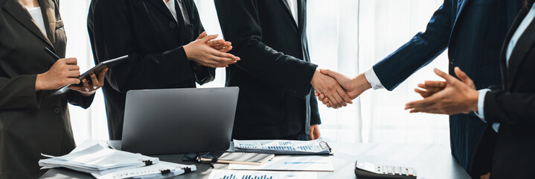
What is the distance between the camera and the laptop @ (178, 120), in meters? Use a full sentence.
From the lens, the laptop @ (178, 120) is about 1.94 m away.
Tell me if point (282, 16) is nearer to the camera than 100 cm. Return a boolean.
False
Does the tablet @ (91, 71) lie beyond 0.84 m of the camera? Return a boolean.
True
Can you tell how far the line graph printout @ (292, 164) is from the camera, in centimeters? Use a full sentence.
The camera sees the line graph printout @ (292, 164) at a depth of 186 cm.
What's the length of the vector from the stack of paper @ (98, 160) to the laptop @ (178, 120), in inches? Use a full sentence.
A straight line from the stack of paper @ (98, 160) to the laptop @ (178, 120) would be 10 in long.
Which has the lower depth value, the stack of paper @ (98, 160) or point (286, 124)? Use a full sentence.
Of the stack of paper @ (98, 160) and point (286, 124), the camera is closer to the stack of paper @ (98, 160).
